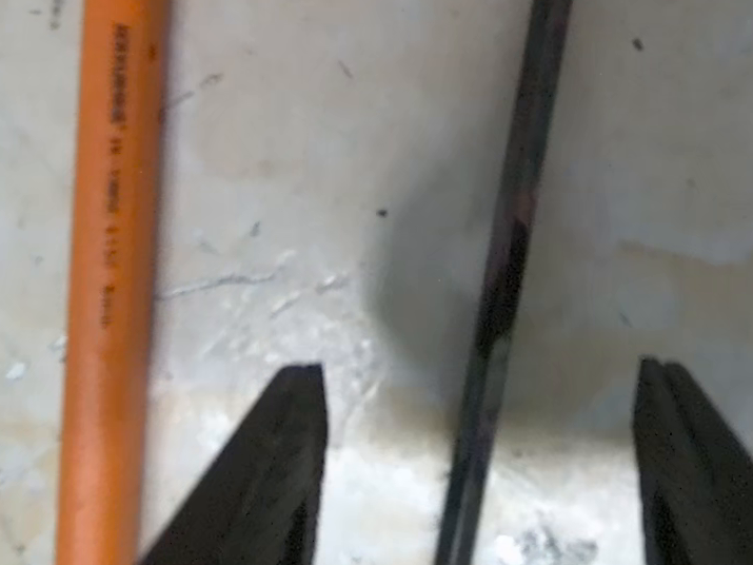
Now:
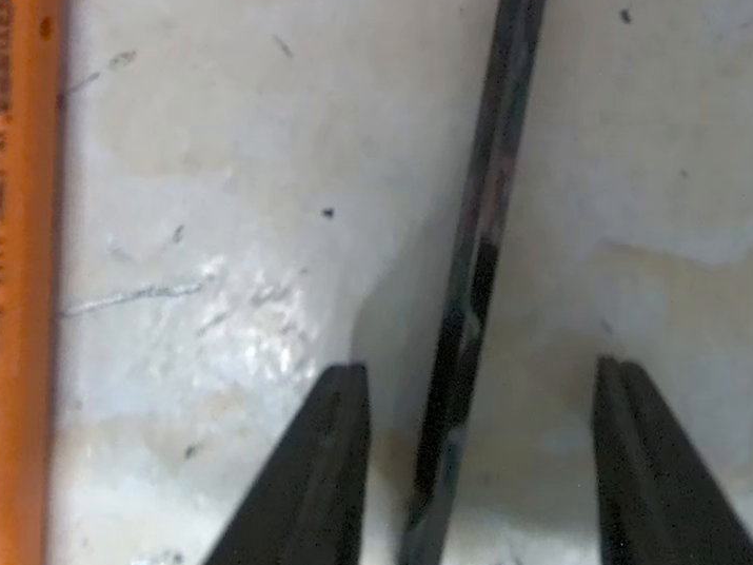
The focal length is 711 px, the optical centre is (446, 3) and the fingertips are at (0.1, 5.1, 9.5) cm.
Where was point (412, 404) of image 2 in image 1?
[453, 381]
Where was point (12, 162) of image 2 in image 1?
[125, 163]
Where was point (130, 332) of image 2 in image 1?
[214, 314]
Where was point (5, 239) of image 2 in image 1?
[118, 228]
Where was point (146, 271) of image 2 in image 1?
[228, 261]
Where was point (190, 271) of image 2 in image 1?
[265, 262]
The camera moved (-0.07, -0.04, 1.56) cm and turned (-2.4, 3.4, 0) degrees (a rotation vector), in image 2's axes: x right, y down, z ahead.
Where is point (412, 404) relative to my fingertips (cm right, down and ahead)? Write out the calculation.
In image 1: (453, 381)
Lens distortion: small
With the camera's turn undone = (453, 381) rotated by (2.4, -3.4, 0) degrees = (411, 344)
Parallax in y = 344 − 404 = -60 px
Pixels from centre = 344 − 3 = 341 px
Depth = (focal length × move down − pixels from centre × move ahead) / parallax = (711 × (-0.04) − 341 × 1.56) / (-60) = (-28.44 − 531.96) / (-60) = -560.4 / (-60) = 9.3 cm
Right of the camera ≈ -0.5 cm
Down from the camera ≈ 4.9 cm
Offset = (right, down, depth) − fingertips = (-0.5, 4.9, 9.3) − (0.1, 5.1, 9.5) = (-0.6, -0.2, -0.2) cm
Would closing now pinch that exact spot? yes
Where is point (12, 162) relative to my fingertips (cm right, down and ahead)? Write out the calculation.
In image 1: (125, 163)
Lens distortion: small
With the camera's turn undone = (125, 163) rotated by (2.4, -3.4, 0) degrees = (76, 136)
Parallax in x = 76 − 12 = 64 px
Pixels from centre = 76 − 446 = -370 px
Depth = (focal length × move right − pixels from centre × move ahead) / parallax = (711 × (-0.07) − (-370) × 1.56) / 64 = (-49.77 − (-577.2)) / 64 = 527.43 / 64 = 8.2 cm
Right of the camera ≈ -5.1 cm
Down from the camera ≈ 1.7 cm
Offset = (right, down, depth) − fingertips = (-5.1, 1.7, 8.2) − (0.1, 5.1, 9.5) = (-5.2, -3.4, -1.3) cm
Would closing now pinch that exact spot? no
